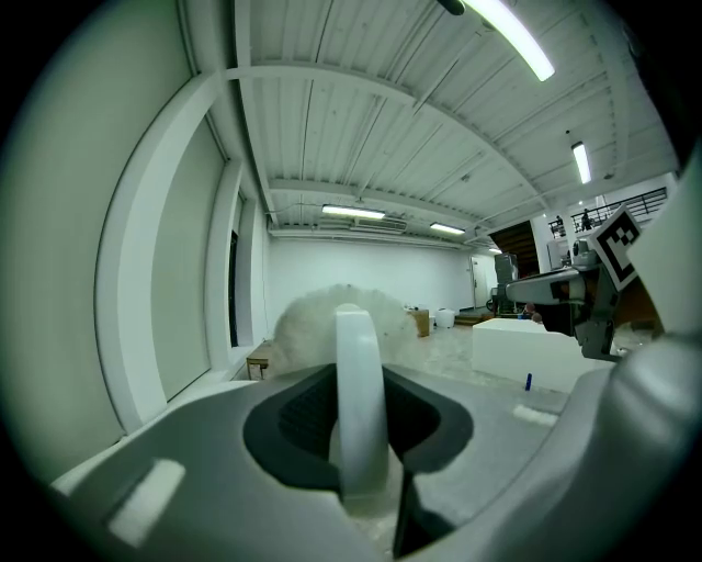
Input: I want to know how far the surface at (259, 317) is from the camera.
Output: 225 cm
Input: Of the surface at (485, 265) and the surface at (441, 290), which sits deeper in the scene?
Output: The surface at (485, 265)
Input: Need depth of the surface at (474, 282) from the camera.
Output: 516 cm
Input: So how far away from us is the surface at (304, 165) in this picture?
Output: 190 cm
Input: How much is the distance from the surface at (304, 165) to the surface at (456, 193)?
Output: 262 cm
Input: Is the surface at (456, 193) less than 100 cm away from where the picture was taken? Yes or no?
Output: No
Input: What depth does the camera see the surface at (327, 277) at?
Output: 360 cm
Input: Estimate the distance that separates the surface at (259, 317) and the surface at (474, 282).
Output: 647 cm
